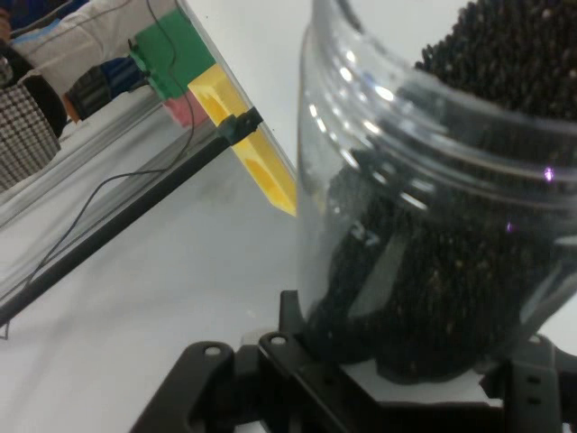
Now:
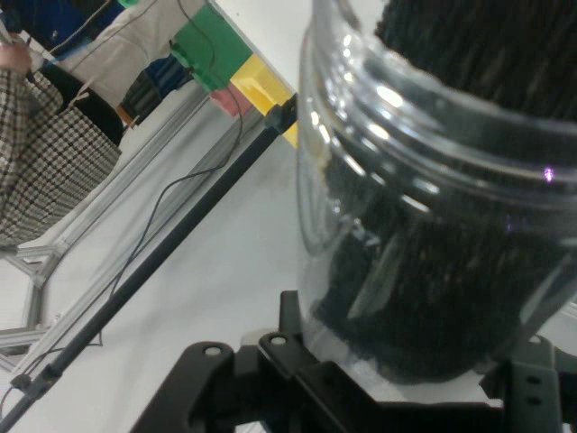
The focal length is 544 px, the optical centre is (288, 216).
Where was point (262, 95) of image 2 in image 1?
[219, 105]
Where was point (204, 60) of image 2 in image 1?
[162, 65]
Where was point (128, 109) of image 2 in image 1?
[75, 102]
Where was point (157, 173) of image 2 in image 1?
[95, 172]
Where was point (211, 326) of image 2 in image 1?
[129, 334]
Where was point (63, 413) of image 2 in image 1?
out of view
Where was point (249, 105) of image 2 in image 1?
[203, 117]
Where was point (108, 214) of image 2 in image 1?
[35, 207]
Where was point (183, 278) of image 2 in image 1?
[106, 281]
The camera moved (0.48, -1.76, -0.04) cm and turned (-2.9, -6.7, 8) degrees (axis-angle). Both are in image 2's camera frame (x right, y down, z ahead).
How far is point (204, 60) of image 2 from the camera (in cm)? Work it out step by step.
Match in image 1: (162, 65)
Lens distortion: small
Corrected for the turn = (162, 65) rotated by (2.9, 6.7, -8) degrees = (205, 53)
Shift in y = 53 - 60 = -7 px, too small to triangulate
Depth: about 194.4 cm
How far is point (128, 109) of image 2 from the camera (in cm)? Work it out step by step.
Match in image 1: (75, 102)
Lens distortion: small
Corrected for the turn = (75, 102) rotated by (2.9, 6.7, -8) degrees = (128, 104)
Shift in y = 104 - 109 = -5 px, too small to triangulate
Depth: about 230.2 cm
